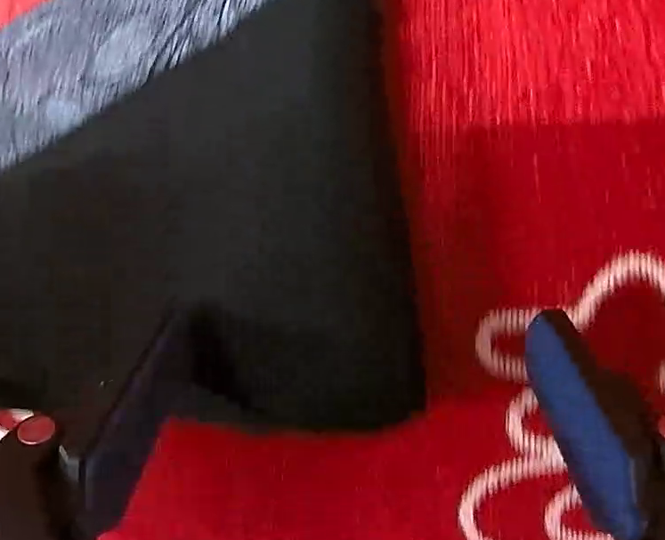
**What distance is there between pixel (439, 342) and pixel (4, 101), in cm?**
Best guess: 19.7 cm.

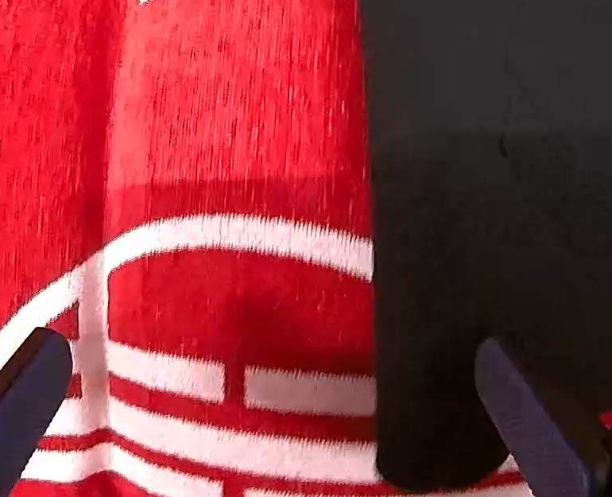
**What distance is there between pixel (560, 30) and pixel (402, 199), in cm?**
Best guess: 7.3 cm.

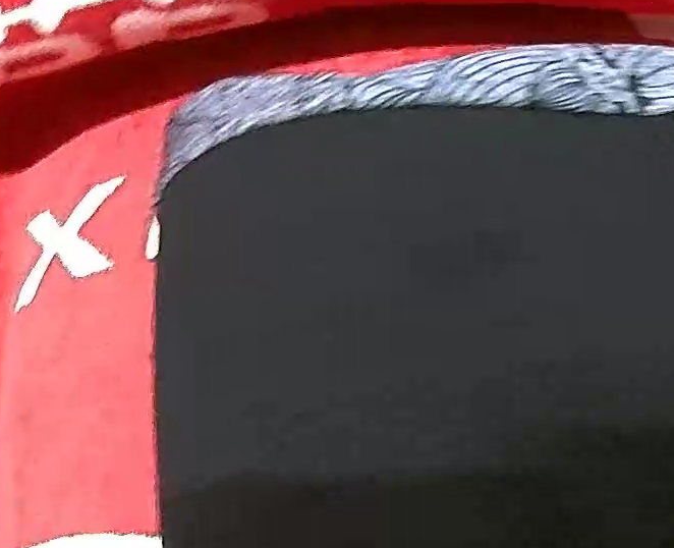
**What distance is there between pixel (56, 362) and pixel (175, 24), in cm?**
Best guess: 15.5 cm.

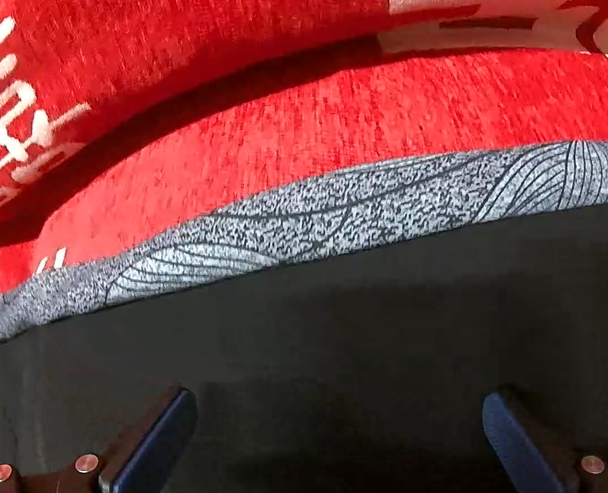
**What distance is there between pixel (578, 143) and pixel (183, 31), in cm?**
Best guess: 19.1 cm.

